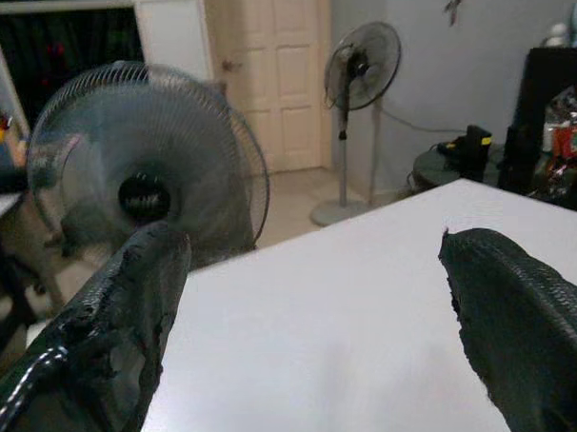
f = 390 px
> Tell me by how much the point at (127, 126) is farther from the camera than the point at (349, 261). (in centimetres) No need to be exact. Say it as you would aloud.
Twenty-three centimetres.
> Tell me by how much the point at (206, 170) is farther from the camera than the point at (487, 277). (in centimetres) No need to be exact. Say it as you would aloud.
Sixty-two centimetres.
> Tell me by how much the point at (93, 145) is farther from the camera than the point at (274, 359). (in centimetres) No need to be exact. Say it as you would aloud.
Thirty-seven centimetres.
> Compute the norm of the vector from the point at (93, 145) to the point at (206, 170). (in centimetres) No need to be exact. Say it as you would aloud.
Twenty centimetres.
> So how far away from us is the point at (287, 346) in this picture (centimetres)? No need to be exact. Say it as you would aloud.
Thirty-two centimetres.
